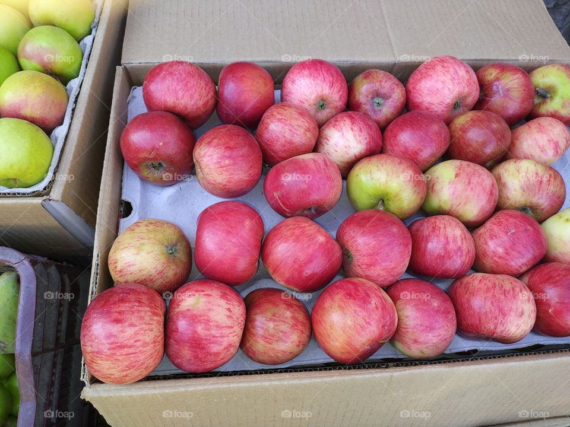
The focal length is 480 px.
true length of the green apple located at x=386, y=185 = 7cm
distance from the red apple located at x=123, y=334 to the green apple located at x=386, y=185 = 25cm
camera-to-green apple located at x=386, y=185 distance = 43cm
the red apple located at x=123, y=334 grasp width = 8cm
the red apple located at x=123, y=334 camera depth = 35cm
